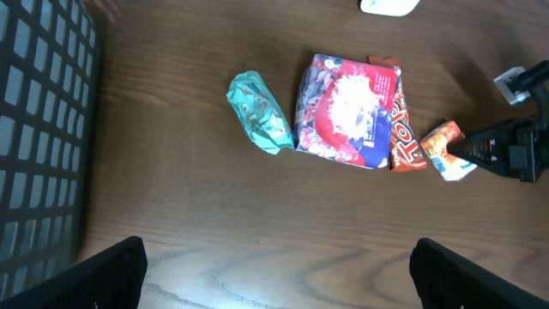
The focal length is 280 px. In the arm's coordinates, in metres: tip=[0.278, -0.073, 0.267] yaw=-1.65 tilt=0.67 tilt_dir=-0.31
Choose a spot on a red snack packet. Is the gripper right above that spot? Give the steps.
Red snack packet: pixel (407, 157)
Spot straight below the gripper: (238, 220)
Gap right in the picture ≈ 0.231 m
Gap up in the picture ≈ 0.087 m
Picture right, in the arm's axes = (cos(yaw), sin(yaw)) = (cos(-1.65), sin(-1.65)) = (-0.079, -0.997)
Picture up, in the arm's axes = (-sin(yaw), cos(yaw)) = (0.997, -0.079)
Move = gap right × picture right + gap up × picture up = 0.231 × (-0.079, -0.997) + 0.087 × (0.997, -0.079) = (0.068, -0.237) m
Target = tip + move = (0.278, -0.073) + (0.068, -0.237) = (0.346, -0.310) m
Length of the move = √(0.068² + (-0.237)²) = 0.247 m
Lined up (within 0.02 m)? 0.247 ≥ 0.02, so no
